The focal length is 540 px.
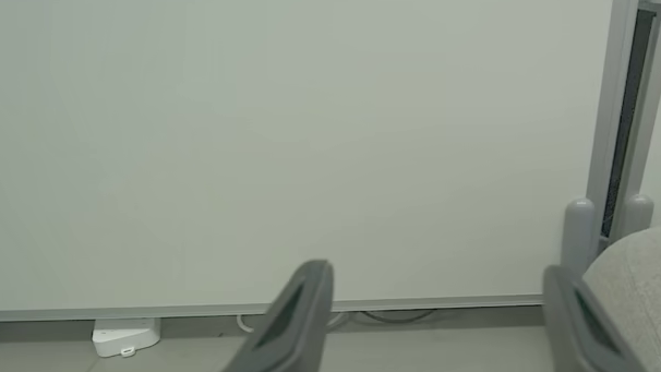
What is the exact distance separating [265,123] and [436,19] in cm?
24.2

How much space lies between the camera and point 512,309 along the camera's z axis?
853 millimetres

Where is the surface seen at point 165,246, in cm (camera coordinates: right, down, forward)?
(-22.8, 8.7, 80.2)

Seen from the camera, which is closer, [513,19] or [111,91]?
[513,19]

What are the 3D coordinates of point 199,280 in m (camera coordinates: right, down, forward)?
(-0.190, 0.141, 0.822)

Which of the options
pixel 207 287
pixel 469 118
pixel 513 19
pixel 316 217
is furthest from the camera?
pixel 207 287

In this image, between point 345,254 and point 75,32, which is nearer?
point 75,32

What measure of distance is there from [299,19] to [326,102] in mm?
96

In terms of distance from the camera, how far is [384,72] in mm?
645

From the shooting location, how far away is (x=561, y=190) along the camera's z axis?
672mm

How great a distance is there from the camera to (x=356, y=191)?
71.9 cm

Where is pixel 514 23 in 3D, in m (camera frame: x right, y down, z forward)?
(0.205, -0.184, 0.596)

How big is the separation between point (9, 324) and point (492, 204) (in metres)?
0.85

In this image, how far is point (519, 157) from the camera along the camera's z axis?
2.174 ft

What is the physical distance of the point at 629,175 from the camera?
65.3 cm

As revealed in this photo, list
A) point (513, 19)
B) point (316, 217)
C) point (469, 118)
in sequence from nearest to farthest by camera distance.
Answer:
point (513, 19) → point (469, 118) → point (316, 217)

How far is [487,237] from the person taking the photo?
0.72m

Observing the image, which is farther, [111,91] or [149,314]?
[149,314]

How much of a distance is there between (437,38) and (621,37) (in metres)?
0.21

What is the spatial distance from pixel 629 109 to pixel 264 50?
17.60 inches

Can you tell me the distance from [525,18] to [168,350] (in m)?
0.72

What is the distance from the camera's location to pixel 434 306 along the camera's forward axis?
2.579 ft

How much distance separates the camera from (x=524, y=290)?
752 millimetres
